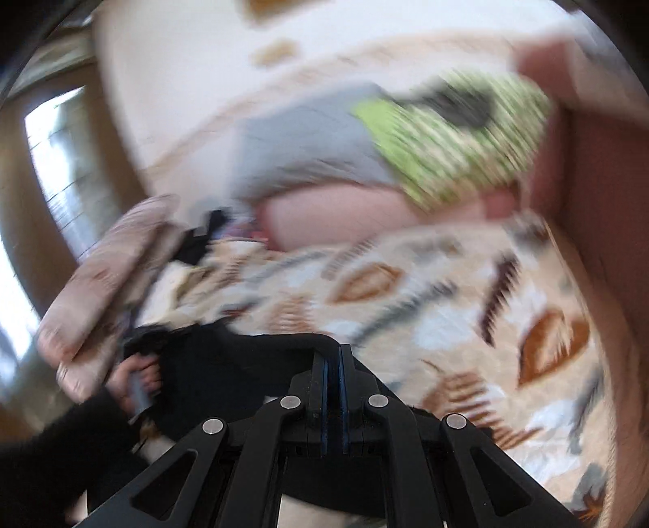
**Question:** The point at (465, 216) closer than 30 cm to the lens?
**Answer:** no

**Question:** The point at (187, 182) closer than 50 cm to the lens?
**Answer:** no

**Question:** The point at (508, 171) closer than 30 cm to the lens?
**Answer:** no

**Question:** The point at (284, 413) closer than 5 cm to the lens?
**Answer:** no

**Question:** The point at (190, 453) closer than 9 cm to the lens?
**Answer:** yes

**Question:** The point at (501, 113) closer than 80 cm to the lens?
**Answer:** yes

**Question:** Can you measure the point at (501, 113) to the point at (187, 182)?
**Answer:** 143.8 cm

